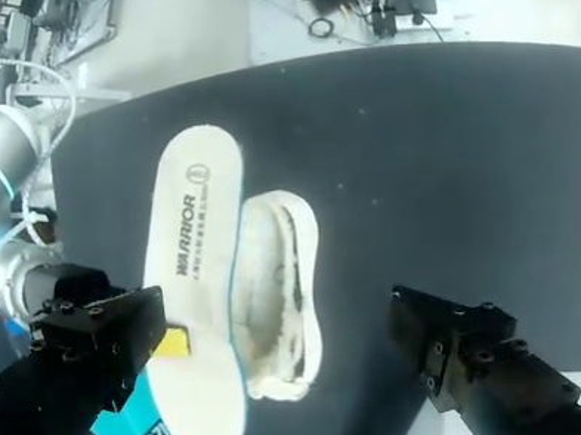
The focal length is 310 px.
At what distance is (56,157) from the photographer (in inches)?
21.39

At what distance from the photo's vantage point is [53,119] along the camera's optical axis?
1.609 metres

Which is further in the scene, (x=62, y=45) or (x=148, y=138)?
(x=62, y=45)

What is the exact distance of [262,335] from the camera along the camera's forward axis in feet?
1.054

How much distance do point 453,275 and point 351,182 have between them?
0.146 meters

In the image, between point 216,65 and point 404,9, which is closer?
point 404,9

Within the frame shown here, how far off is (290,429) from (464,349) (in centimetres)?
48.5

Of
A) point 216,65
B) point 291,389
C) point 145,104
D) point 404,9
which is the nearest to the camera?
point 291,389

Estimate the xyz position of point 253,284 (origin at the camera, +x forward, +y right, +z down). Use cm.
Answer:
(33.1, -3.9, 7.3)

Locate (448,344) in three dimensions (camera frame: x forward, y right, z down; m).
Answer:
(0.068, 0.040, 0.033)

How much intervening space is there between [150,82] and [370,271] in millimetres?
1430

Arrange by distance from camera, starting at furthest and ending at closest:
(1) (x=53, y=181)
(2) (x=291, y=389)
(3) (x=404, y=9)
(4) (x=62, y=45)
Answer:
1. (4) (x=62, y=45)
2. (3) (x=404, y=9)
3. (1) (x=53, y=181)
4. (2) (x=291, y=389)

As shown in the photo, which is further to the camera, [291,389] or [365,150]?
[291,389]

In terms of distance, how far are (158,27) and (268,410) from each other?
158.3cm

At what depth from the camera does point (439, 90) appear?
0.255 metres

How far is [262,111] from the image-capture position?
330mm

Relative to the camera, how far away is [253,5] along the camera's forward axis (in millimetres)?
949

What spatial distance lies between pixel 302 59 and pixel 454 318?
30.1cm

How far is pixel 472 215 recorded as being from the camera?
0.881 ft

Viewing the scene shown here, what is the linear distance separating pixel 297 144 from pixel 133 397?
41.6cm

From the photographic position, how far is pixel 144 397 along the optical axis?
37.5 cm

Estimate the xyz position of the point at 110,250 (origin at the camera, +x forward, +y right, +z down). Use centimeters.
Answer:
(50.4, -32.8, 6.9)

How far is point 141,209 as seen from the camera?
0.442m
